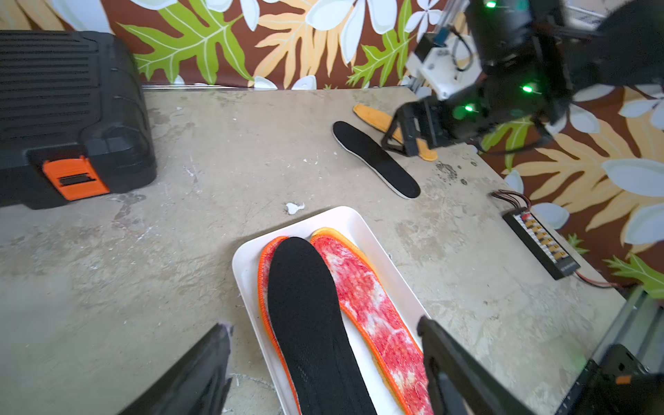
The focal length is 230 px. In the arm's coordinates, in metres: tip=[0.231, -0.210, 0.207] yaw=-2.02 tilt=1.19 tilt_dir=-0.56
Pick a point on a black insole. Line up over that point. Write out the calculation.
Black insole: pixel (303, 300)
Going straight down, the gripper lands at: (281, 383)
Offset right in the picture: about 0.012 m
Offset up in the picture: about 0.070 m
Picture right, in the arm's axes = (cos(yaw), sin(yaw)) = (cos(-2.02), sin(-2.02)) = (-0.434, -0.901)
Picture up, in the arm's axes = (-sin(yaw), cos(yaw)) = (0.901, -0.434)
Move = offset right * picture right + offset up * picture up = 0.012 * (-0.434, -0.901) + 0.070 * (0.901, -0.434) = (0.058, -0.041) m
New position = tip + move = (0.231, -0.210) + (0.058, -0.041) = (0.289, -0.251) m
Distance to move = sqrt(0.058^2 + (-0.041)^2) = 0.071 m
Lined up already (within 0.02 m)? 0.071 >= 0.02, so no
